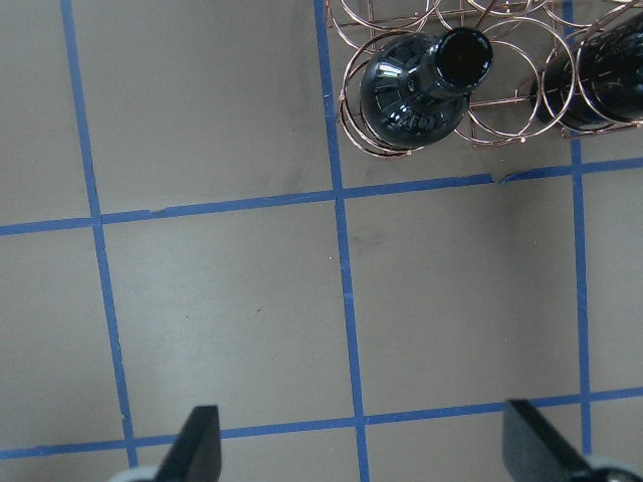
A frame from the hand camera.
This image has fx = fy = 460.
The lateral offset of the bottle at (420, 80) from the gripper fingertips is 0.04 meters right.
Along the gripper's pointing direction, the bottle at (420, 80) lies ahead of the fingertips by 0.10 meters.
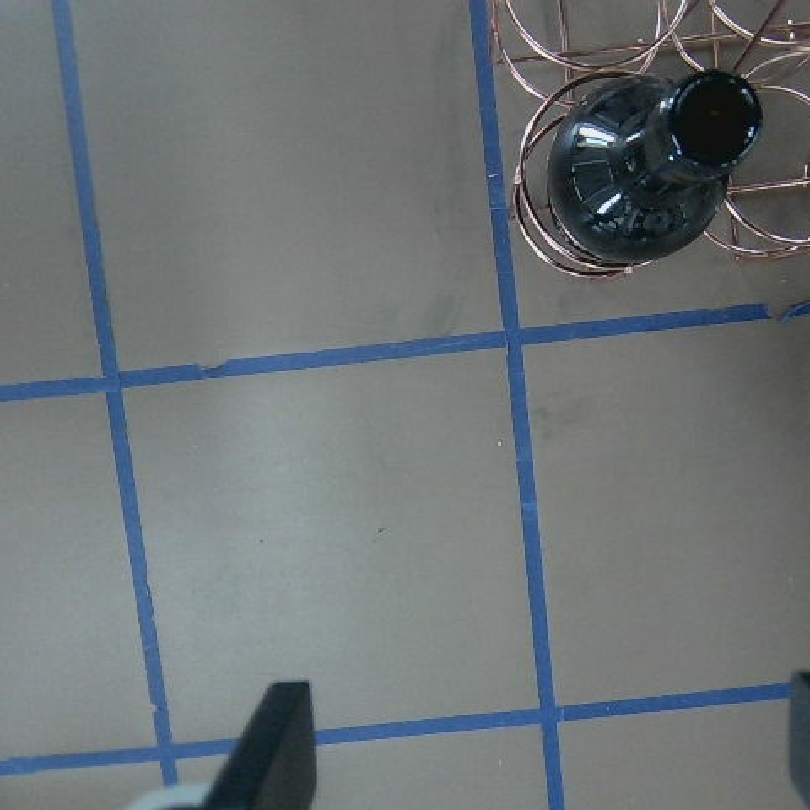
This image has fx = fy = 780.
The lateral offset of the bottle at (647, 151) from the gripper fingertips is 0.04 meters right.
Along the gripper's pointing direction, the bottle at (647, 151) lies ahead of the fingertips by 0.10 meters.
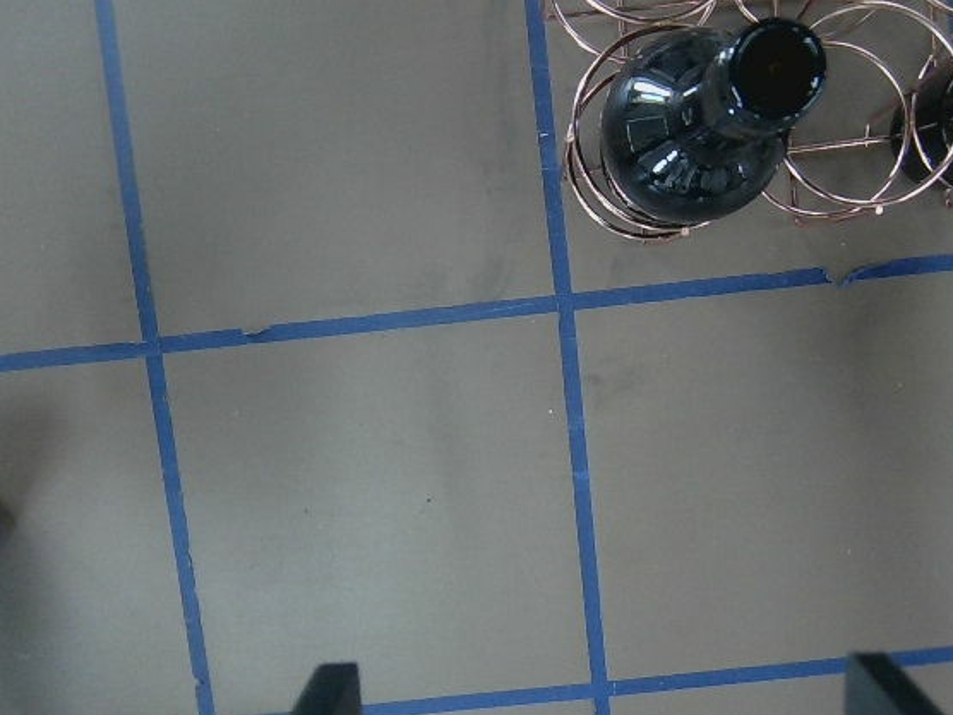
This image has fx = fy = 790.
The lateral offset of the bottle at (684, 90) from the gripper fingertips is 0.04 meters right.
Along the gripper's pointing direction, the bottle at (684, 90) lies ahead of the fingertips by 0.13 meters.
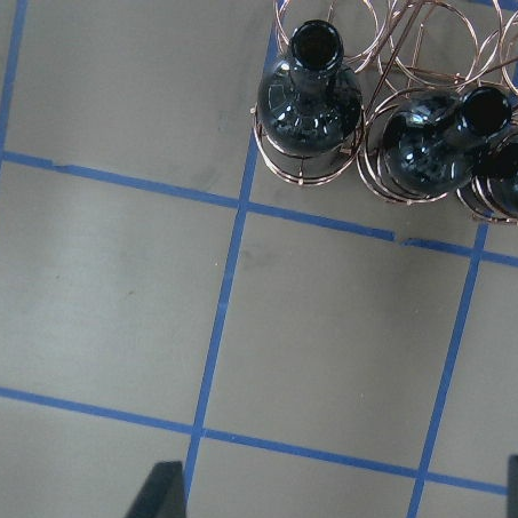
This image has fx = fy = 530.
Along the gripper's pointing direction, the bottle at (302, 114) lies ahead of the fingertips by 0.19 meters.
